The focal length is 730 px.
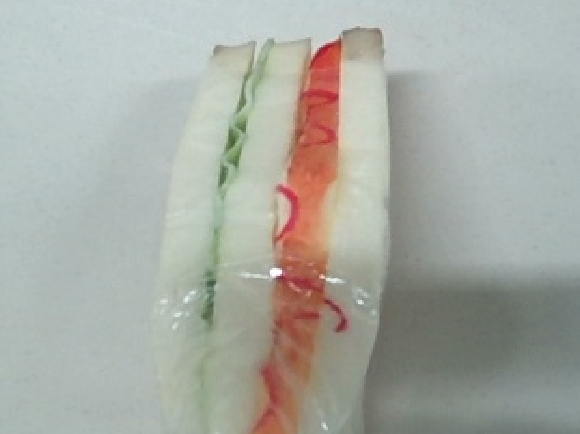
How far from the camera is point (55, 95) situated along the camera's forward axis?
0.240 metres

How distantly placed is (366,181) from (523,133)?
0.103 metres

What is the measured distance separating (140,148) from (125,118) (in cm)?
1.1

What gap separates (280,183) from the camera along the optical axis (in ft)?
0.475

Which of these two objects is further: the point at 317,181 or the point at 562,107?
the point at 562,107

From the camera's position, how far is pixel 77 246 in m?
0.243

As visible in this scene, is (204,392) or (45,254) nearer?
(204,392)

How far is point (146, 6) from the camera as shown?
0.235 metres

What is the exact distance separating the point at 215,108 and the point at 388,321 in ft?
0.347

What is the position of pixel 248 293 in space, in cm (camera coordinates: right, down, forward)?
(-0.7, 1.4, 13.2)

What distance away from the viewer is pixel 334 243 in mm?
137

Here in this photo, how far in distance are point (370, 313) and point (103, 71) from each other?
0.473 ft

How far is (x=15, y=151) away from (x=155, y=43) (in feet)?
0.194

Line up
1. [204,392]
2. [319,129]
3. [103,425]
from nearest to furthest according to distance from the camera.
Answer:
[204,392], [319,129], [103,425]

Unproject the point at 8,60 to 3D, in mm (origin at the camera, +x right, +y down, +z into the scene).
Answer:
(-93, -52, 240)

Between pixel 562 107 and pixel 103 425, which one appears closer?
pixel 562 107

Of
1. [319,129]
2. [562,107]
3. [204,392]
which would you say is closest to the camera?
[204,392]

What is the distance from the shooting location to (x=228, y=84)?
0.166 m

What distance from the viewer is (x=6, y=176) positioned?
24.3 cm

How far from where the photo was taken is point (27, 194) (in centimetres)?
24.3

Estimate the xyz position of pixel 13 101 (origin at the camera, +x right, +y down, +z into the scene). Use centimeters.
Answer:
(-9.1, -3.8, 24.1)

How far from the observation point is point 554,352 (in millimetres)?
232

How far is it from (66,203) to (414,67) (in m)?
0.123
